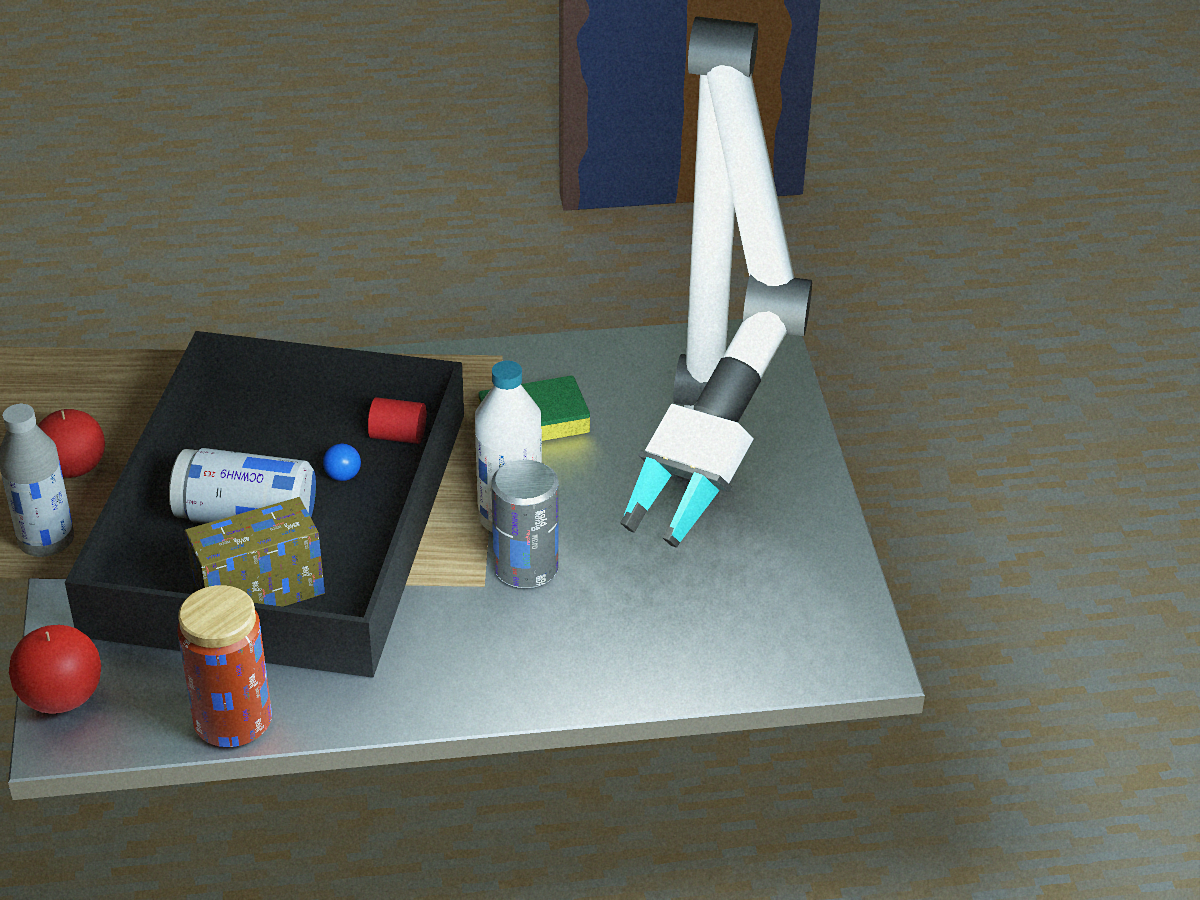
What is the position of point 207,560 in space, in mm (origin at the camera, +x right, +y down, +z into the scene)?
(-377, 106, 2011)

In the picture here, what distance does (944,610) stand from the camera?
2.989 meters

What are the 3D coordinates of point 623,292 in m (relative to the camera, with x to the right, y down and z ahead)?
(0.040, -0.267, 3.551)

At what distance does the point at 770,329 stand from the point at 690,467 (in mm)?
149

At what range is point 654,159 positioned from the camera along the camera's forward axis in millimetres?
3682

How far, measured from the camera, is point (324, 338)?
11.305 ft

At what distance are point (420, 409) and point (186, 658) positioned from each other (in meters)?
0.469

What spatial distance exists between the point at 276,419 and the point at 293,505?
0.832 ft

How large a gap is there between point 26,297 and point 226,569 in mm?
1658

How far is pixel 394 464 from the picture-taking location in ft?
7.379

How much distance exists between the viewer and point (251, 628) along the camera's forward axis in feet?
6.161

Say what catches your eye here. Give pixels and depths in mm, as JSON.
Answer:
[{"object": "jar", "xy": [224, 666], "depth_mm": 1875}]

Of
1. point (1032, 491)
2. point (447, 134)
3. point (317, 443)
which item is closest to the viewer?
point (317, 443)

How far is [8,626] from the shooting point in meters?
2.942

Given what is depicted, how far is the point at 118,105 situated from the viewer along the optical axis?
3.979m

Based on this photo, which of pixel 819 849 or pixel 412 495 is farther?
pixel 819 849

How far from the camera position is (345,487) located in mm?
2220

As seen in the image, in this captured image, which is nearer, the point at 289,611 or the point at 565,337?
the point at 289,611
